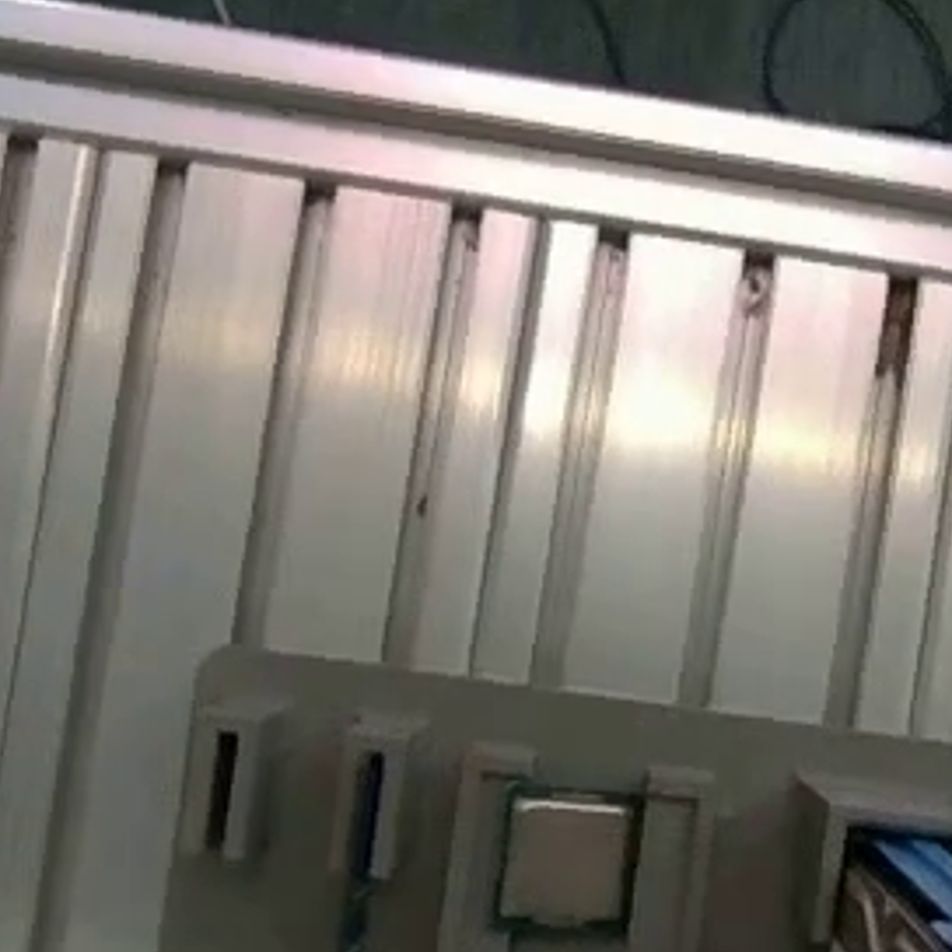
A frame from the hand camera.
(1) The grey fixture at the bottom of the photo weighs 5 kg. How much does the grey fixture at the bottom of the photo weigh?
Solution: 5 kg
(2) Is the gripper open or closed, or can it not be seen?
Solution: No gripper is visible
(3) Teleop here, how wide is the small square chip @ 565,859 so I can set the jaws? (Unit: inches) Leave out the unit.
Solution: 1.2
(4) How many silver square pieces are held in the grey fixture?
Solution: There is one silver square piece.
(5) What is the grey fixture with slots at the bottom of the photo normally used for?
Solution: Holding parts in place
